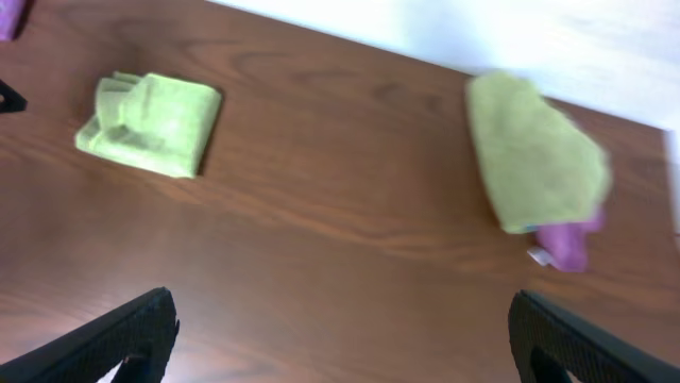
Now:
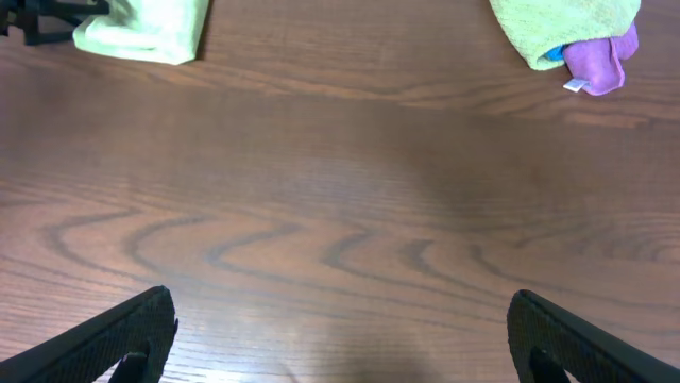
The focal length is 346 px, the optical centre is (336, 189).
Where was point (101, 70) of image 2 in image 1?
[99, 172]
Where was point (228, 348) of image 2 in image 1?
out of view
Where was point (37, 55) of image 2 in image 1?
[34, 146]
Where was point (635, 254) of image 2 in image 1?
out of view
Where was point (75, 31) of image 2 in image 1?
[79, 132]
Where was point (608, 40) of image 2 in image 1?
[576, 224]
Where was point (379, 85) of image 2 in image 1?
[367, 228]
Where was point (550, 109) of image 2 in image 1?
[516, 272]
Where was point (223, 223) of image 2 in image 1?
[200, 356]
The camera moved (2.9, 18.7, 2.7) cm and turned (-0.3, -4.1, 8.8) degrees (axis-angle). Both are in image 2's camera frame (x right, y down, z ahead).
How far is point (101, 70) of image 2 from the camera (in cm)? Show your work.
Match in image 1: (99, 172)
Lens distortion: small
Corrected for the turn = (99, 172) rotated by (0.3, 4.1, -8.8) degrees = (134, 204)
Parallax in y = 204 - 70 = 134 px
Pixels from centre = 204 - 189 = 15 px
Depth = (focal length * move down - pixels from centre * move ahead) / parallax = (346 * 18.7 - 15 * 2.7) / 134 = (6470.2 - 40.5) / 134 = 6429.7 / 134 = 48.0 cm
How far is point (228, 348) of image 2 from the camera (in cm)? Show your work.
Match in image 1: out of view, so can't triangulate
Depth: about 37.3 cm
